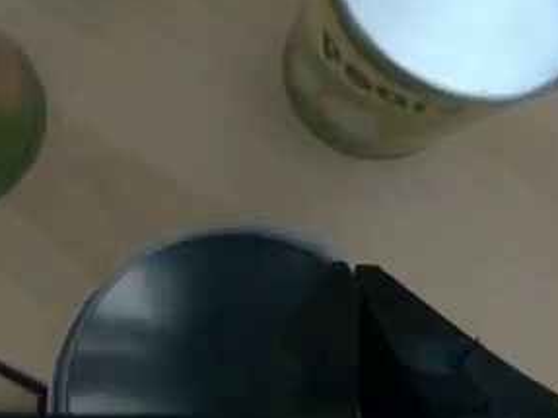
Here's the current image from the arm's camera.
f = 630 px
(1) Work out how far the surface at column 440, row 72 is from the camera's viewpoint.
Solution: Estimated at 128 millimetres.
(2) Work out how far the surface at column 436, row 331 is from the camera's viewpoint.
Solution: Estimated at 79 millimetres.
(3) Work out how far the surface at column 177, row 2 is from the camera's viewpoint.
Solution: Estimated at 220 millimetres.
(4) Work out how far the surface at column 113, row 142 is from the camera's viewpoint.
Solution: Estimated at 217 millimetres.
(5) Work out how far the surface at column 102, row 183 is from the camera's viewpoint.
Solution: Estimated at 217 millimetres.
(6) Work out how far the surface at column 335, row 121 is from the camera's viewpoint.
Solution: Estimated at 192 millimetres.
